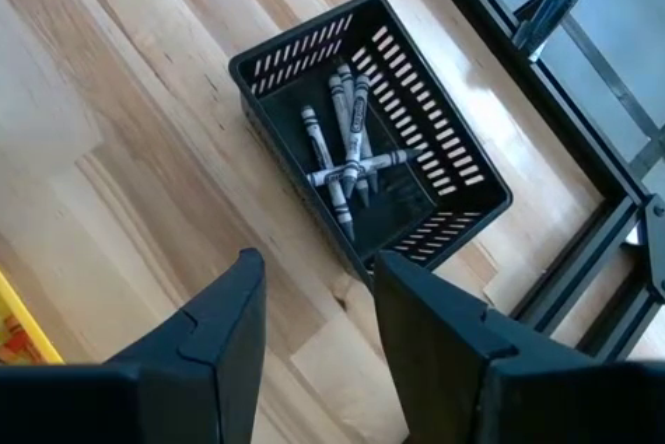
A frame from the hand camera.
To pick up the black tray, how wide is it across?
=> About 15.5 cm
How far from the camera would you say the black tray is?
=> About 28.6 cm
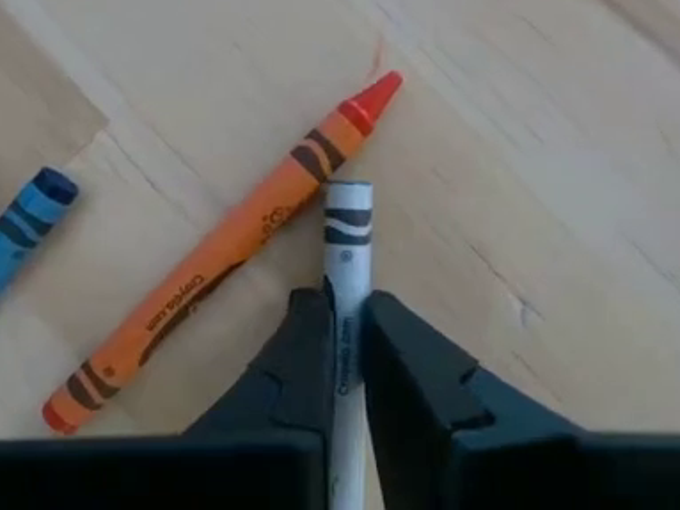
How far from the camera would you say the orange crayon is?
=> About 10.7 cm
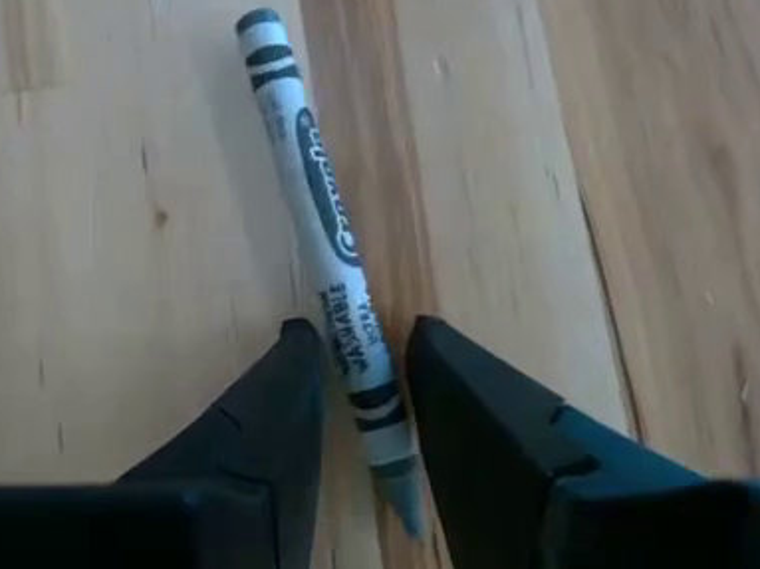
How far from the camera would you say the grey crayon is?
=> About 10.6 cm
